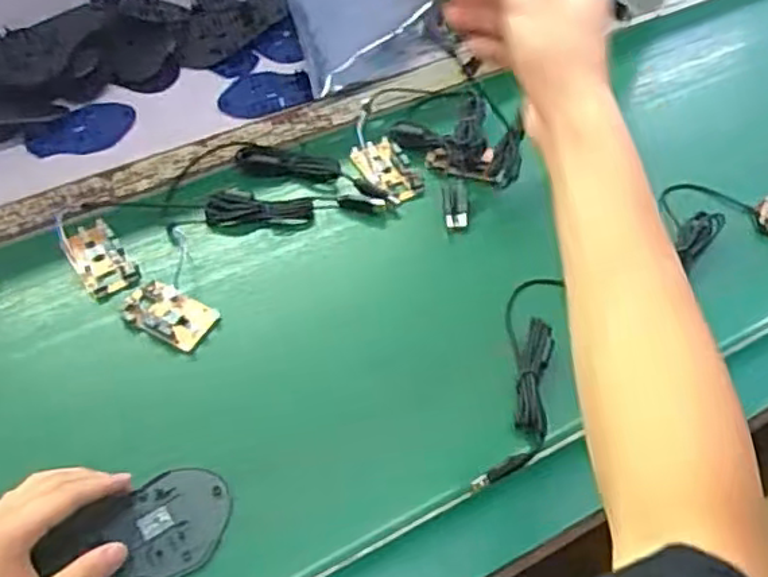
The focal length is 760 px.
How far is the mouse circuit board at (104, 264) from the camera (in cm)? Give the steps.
Opposite edges: (58, 217), (107, 299)
Physical size ≈ 8.7 cm
Apparent size = √((107 - 58)² + (299 - 217)²) = 96 px
Distance from the camera = focal length × physical size / apparent size = 760 × 8.7 / 96 = 68.9 cm
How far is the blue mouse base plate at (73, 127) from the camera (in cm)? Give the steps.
Opposite edges: (25, 148), (135, 115)
Physical size ≈ 12.5 cm
Apparent size = √((135 - 25)² + (148 - 115)²) = 115 px
Distance from the camera = focal length × physical size / apparent size = 760 × 12.5 / 115 = 82.6 cm
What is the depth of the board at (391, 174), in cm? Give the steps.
Opposite edges: (366, 143), (412, 199)
Physical size ≈ 7.4 cm
Apparent size = √((412 - 366)² + (199 - 143)²) = 72 px
Distance from the camera = focal length × physical size / apparent size = 760 × 7.4 / 72 = 78.1 cm
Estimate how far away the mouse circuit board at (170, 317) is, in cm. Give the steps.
Opposite edges: (129, 295), (207, 334)
Physical size ≈ 7.6 cm
Apparent size = √((207 - 129)² + (334 - 295)²) = 87 px
Distance from the camera = focal length × physical size / apparent size = 760 × 7.6 / 87 = 66.4 cm
